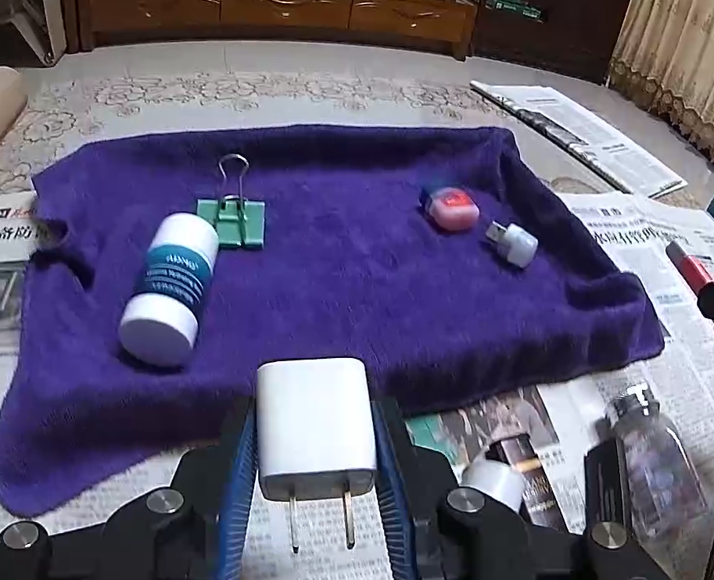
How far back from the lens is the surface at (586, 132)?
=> Close to 0.560 m.
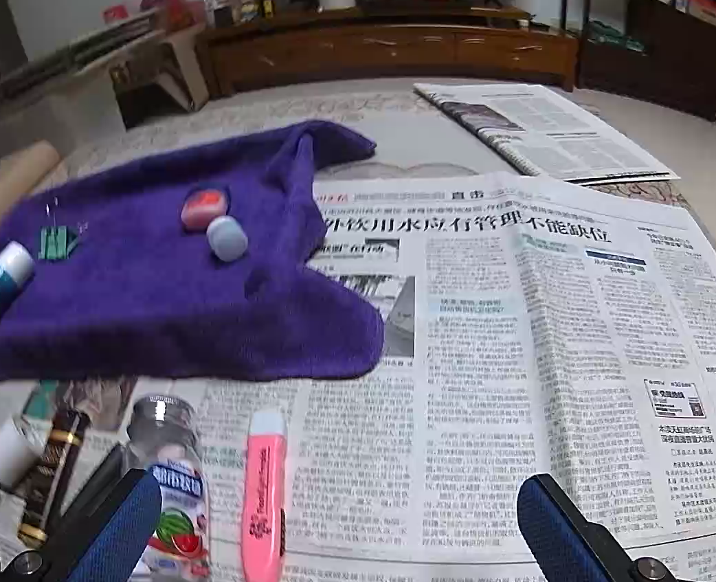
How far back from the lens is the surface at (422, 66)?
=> Close to 1.818 m.
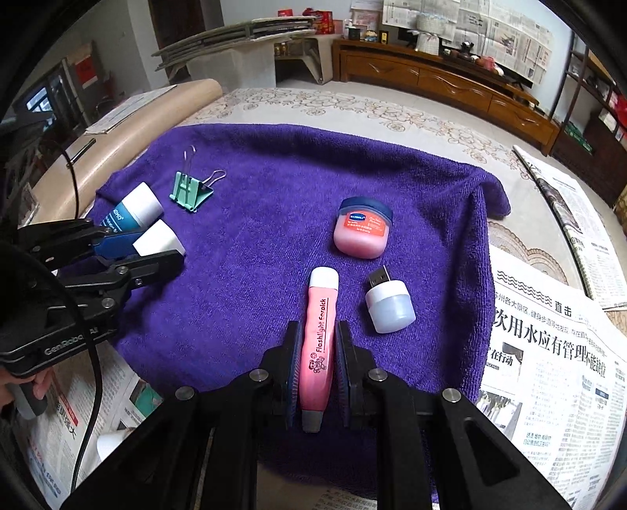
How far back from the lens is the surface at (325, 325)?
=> Close to 0.118 m.
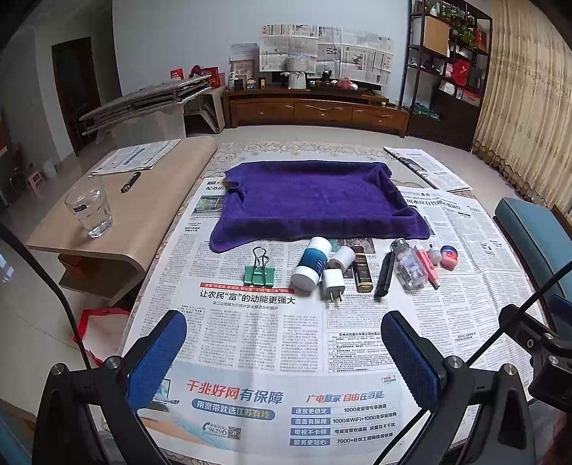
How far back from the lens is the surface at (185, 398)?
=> Close to 0.195 m.
